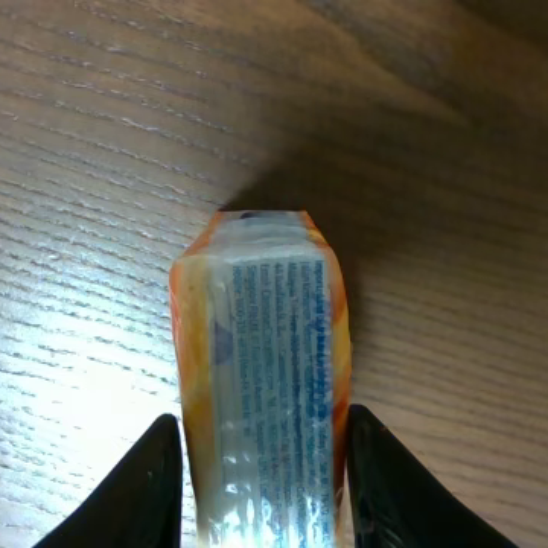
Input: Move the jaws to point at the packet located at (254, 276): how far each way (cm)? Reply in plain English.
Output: 0.1 centimeters to the right and 3.8 centimeters up in the end effector's frame.
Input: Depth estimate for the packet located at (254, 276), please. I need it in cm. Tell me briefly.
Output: Looks like 7.9 centimeters.
